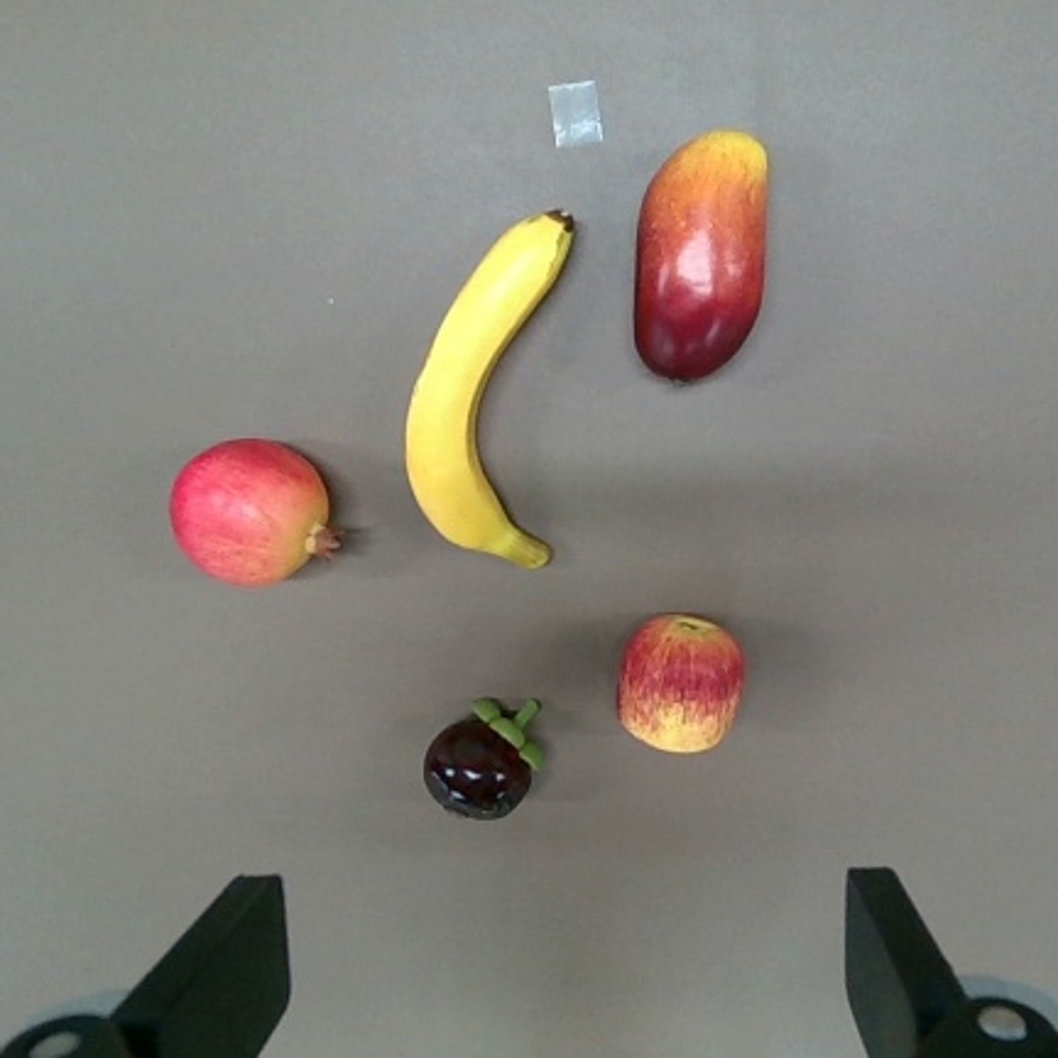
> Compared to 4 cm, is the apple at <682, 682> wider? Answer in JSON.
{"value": true}
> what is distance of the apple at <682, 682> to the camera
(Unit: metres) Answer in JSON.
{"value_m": 0.496}
